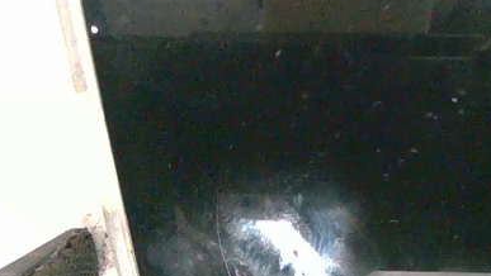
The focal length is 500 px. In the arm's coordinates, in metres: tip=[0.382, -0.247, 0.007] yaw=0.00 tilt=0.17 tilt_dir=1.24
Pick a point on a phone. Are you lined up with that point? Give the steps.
Phone: pixel (345, 95)
Going straight down, the gripper lands at: (325, 254)
Error right in the picture ~ 0.003 m
Error up in the picture ~ 0.033 m
Picture right, in the arm's axes = (cos(yaw), sin(yaw)) = (cos(0.00), sin(0.00)) = (1.000, 0.000)
Picture up, in the arm's axes = (-sin(yaw), cos(yaw)) = (0.000, 1.000)
Move = error right * picture right + error up * picture up = 0.003 * (1.000, 0.000) + 0.033 * (0.000, 1.000) = (0.003, 0.033) m
Goal = tip + move = (0.382, -0.247) + (0.003, 0.033) = (0.385, -0.214) m
Distance to move = sqrt(0.003**2 + 0.033**2) = 0.033 m
Lined up (within 0.02 m)? 0.033 >= 0.02, so no
